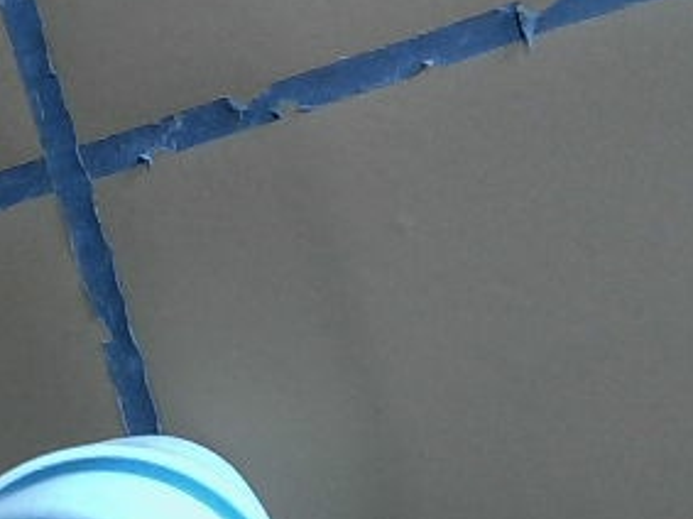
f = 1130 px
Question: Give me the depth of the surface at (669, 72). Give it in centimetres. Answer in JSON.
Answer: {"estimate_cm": 30.7}

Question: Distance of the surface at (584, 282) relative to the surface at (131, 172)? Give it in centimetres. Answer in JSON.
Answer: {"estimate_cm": 12.4}

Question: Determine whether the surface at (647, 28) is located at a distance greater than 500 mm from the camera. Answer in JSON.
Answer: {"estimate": false}

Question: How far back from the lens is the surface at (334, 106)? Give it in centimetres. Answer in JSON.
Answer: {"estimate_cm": 30.7}

